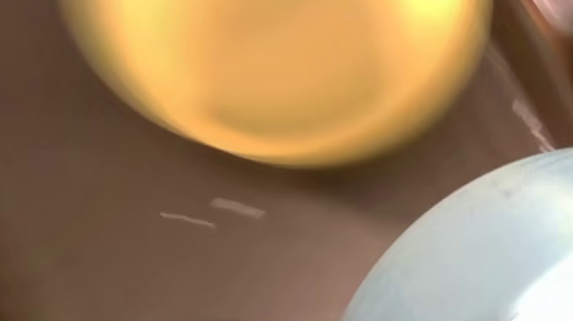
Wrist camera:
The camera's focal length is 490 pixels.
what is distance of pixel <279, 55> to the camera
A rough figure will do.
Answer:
24 cm
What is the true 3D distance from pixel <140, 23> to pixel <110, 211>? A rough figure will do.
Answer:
9 cm
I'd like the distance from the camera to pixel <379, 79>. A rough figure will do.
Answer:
23 cm
